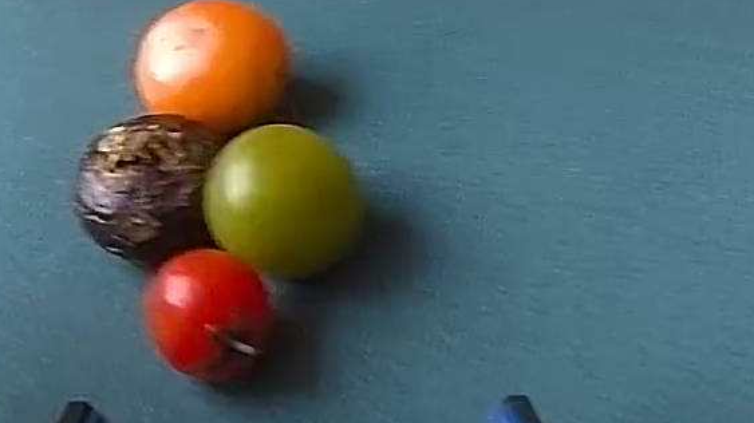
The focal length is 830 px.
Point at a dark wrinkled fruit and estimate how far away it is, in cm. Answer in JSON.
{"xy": [141, 189], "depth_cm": 19.2}
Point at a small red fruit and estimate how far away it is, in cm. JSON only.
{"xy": [210, 313], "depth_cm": 16.3}
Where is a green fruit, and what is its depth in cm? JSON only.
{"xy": [280, 198], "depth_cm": 17.2}
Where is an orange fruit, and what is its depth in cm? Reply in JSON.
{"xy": [210, 60], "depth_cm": 20.8}
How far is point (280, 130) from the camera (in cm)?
18.1
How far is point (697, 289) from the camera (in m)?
0.164
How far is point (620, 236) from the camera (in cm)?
17.9
